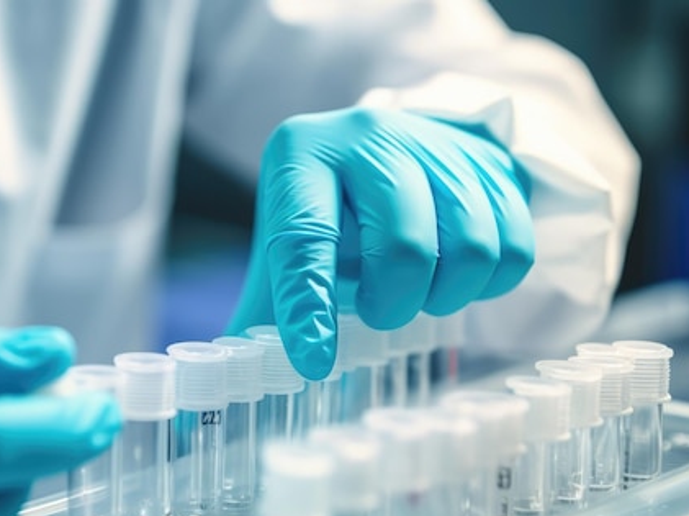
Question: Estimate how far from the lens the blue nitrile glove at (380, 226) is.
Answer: 63.7 cm.

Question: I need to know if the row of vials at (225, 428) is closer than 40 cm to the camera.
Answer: No.

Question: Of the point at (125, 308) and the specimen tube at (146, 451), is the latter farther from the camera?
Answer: No.

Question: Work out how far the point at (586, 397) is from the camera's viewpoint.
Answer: 60.5 cm.

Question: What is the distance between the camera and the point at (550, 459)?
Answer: 60.3 cm.

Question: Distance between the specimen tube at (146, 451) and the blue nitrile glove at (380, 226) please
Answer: 10.6 cm.

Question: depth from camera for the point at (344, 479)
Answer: 52.8 cm.

